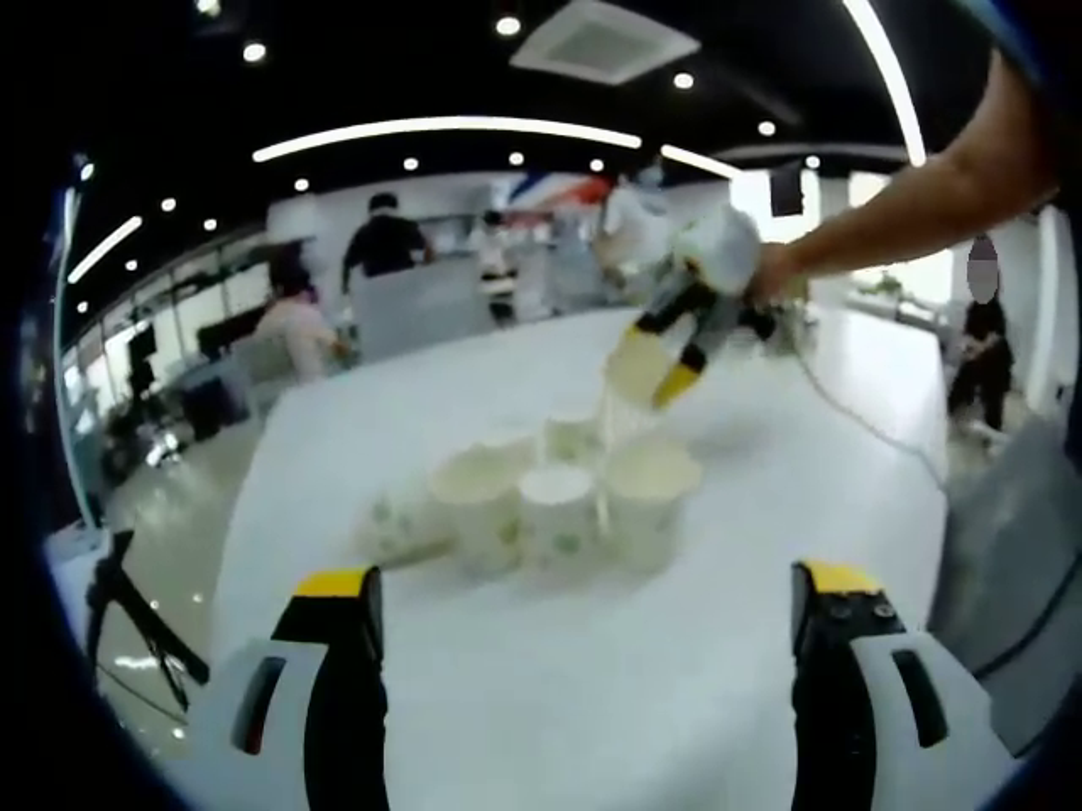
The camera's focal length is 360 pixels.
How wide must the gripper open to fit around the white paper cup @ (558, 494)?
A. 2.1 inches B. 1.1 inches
A. 2.1 inches
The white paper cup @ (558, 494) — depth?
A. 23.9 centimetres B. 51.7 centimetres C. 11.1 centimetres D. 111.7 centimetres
A. 23.9 centimetres
